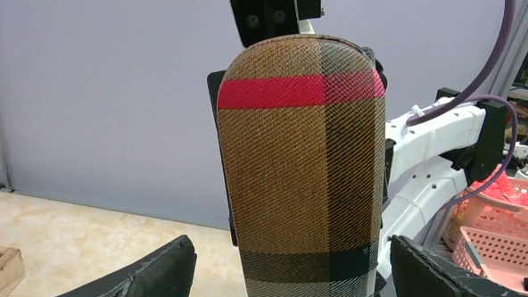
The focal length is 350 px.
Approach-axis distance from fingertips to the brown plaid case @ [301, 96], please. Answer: 0.016 meters
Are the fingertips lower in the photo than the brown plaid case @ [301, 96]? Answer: yes
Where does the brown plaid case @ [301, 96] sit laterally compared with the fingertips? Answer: right 0.003 meters
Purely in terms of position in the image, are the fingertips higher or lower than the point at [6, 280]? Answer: higher
